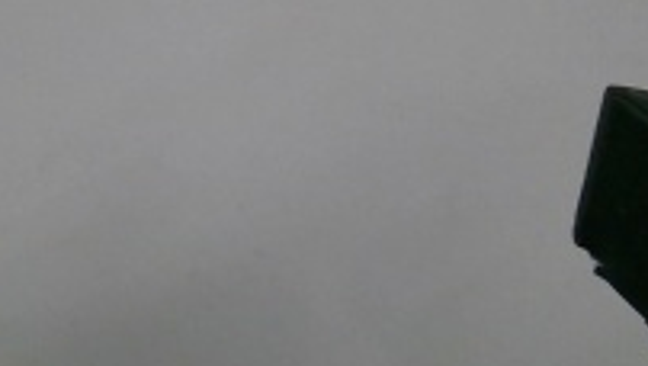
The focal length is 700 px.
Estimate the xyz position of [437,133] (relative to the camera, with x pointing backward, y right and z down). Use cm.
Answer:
(-19.1, 2.9, -1.4)

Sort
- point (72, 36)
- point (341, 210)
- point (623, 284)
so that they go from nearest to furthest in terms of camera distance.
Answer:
point (623, 284) < point (341, 210) < point (72, 36)

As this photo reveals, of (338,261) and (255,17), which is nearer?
(338,261)

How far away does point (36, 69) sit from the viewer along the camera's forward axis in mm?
188

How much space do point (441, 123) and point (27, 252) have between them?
0.365ft

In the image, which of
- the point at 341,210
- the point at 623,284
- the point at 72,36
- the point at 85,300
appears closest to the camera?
the point at 623,284

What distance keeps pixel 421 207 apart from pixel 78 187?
0.085 m

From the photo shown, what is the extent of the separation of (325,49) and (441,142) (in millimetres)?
43

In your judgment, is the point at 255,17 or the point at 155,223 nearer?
the point at 155,223

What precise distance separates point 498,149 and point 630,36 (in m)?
0.062

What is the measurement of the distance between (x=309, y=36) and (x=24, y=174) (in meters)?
0.091

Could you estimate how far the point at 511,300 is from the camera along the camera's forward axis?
0.168 m

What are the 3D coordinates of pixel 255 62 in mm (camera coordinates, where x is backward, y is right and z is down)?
(-198, -20, -35)

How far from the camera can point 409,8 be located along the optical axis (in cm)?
21.6

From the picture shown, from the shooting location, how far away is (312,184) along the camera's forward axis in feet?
0.584

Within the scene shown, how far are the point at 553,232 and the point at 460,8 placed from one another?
77 mm

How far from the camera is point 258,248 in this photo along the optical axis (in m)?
0.167

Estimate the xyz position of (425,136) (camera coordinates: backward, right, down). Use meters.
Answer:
(-0.190, 0.026, -0.013)

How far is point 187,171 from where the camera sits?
6.90 inches

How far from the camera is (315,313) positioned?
6.31 inches

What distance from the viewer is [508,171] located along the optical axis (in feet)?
0.613

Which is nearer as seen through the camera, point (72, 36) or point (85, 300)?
point (85, 300)

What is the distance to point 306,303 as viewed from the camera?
0.161m
